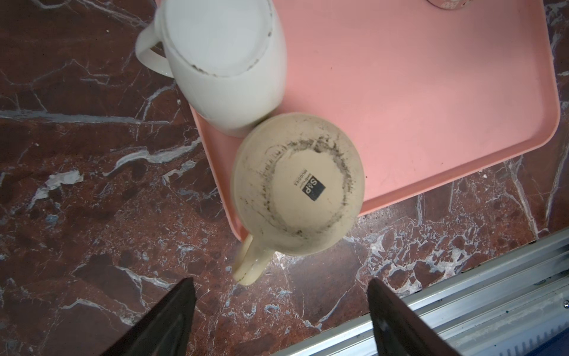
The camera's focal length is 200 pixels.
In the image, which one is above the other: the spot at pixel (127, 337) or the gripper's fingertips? In the image, the gripper's fingertips are above the spot at pixel (127, 337).
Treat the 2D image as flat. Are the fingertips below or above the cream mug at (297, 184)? The fingertips appear below the cream mug at (297, 184) in the 2D image.
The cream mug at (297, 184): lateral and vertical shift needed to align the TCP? 0.8 centimetres right and 3.2 centimetres up, then it's aligned.
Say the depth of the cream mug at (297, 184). I'd estimate 11.6 centimetres.
